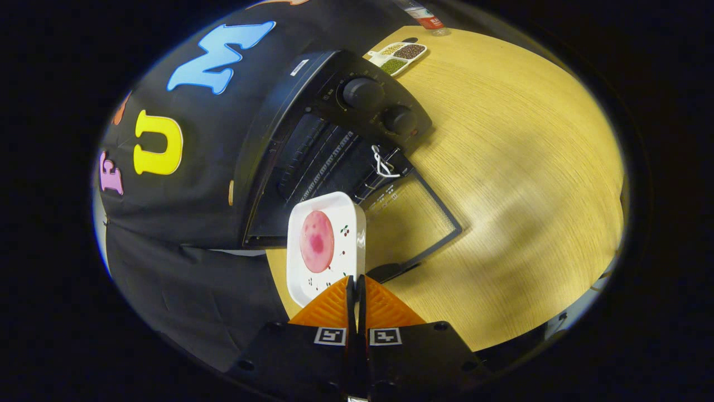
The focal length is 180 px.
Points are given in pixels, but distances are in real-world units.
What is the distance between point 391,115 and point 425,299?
286mm

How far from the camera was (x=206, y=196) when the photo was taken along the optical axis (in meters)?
0.568

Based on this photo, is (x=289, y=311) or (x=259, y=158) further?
(x=289, y=311)

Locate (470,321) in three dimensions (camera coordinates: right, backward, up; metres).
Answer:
(0.154, -0.173, -0.183)

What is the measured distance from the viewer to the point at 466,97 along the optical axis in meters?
0.200

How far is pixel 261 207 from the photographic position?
321 millimetres

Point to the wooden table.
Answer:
(519, 184)

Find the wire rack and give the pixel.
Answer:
[323,162]

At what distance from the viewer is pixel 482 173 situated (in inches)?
7.68

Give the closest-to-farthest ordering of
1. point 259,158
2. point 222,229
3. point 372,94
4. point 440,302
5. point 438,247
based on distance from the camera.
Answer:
point 372,94
point 259,158
point 438,247
point 440,302
point 222,229

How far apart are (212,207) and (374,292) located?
85.0 cm

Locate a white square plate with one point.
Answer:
(346, 220)

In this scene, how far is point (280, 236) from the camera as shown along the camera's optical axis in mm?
303

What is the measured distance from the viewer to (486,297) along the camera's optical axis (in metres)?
0.168

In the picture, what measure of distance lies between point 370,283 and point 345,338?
2.86 inches

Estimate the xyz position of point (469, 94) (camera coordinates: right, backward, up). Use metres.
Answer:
(0.172, -0.195, 0.206)

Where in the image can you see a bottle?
[427,17]

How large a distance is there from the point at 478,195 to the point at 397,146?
0.132m

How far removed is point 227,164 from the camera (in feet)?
1.775

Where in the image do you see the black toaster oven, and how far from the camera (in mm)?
(334, 139), 307 mm

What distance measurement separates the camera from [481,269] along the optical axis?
183mm
